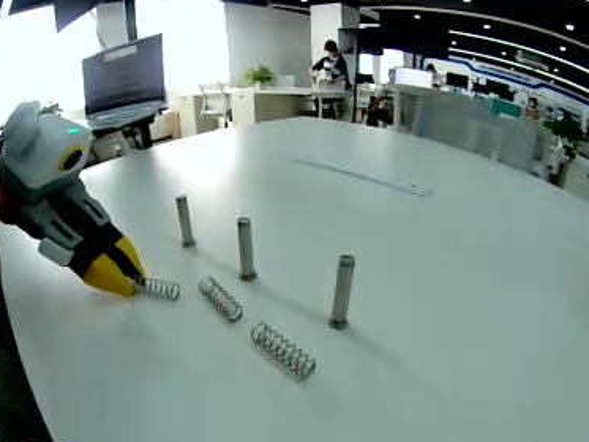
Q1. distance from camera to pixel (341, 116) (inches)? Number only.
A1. 160.0

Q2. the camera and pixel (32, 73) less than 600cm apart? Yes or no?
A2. Yes.

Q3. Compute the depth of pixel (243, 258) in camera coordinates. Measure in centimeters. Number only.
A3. 29.9

